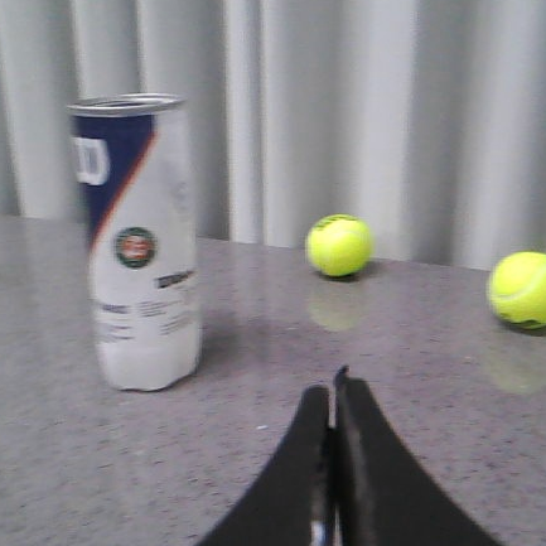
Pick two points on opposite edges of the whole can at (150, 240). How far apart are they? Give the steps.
Actual size ≈ 7.2 cm
Edges: (88, 247), (194, 236)
Size in the image = √((194 − 88)² + (247 − 236)²) = 107 px
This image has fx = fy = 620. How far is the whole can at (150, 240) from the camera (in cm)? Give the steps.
Distance from the camera = focal length × actual size / size in the image = 620 × 7.2 / 107 = 41.7 cm
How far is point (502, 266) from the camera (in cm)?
55.2
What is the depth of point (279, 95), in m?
0.696
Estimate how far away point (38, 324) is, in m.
0.578
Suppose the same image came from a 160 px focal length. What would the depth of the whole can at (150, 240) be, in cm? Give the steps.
Distance from the camera = focal length × actual size / size in the image = 160 × 7.2 / 107 = 10.8 cm
